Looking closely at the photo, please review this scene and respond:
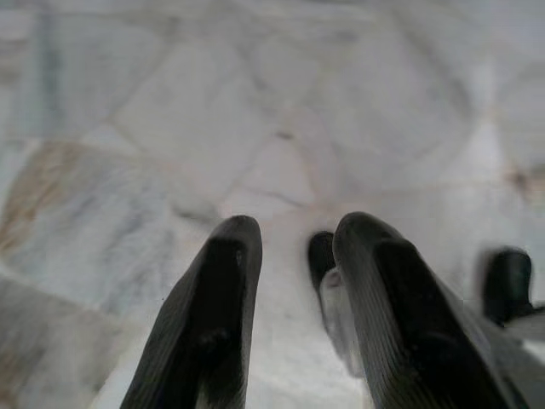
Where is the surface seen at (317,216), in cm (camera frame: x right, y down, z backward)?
(7.9, 2.6, -66.7)

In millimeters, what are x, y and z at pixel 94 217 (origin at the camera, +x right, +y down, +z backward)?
(-372, 32, -711)

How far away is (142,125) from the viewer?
0.79 m

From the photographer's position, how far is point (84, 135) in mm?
806

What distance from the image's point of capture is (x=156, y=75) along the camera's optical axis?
32.36 inches

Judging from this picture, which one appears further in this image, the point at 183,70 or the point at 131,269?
the point at 183,70

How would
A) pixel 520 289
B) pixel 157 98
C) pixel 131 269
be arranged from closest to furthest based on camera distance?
pixel 520 289 → pixel 131 269 → pixel 157 98

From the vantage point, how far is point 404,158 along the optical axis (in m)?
0.68

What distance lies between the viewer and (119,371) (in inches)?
26.07

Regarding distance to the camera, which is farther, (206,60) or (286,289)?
(206,60)

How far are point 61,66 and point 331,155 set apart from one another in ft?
2.29

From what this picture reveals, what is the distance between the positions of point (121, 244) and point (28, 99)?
47.3 cm

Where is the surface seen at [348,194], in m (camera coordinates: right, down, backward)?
(0.140, -0.015, -0.670)

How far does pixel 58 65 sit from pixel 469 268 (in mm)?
1025

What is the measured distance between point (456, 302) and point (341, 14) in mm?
884

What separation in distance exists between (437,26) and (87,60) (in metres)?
0.84

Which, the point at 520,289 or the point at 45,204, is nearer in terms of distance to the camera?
the point at 520,289

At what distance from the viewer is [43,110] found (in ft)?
2.75

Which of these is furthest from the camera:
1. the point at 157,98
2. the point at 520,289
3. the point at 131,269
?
the point at 157,98

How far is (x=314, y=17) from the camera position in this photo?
2.675 ft

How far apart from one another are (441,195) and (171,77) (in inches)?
25.33

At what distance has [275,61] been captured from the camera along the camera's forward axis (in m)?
0.78

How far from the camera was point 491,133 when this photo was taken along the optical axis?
68.2cm
